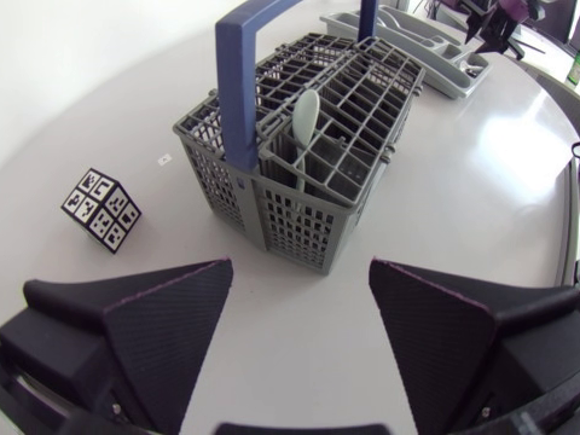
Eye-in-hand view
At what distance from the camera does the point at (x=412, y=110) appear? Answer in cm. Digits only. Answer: 38
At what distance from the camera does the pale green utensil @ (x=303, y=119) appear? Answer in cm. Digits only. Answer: 16
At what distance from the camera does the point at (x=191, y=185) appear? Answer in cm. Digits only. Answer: 31
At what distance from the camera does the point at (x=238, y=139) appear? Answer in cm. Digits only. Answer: 15
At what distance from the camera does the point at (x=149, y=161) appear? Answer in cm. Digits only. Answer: 33
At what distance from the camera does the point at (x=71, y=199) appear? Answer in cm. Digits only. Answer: 23
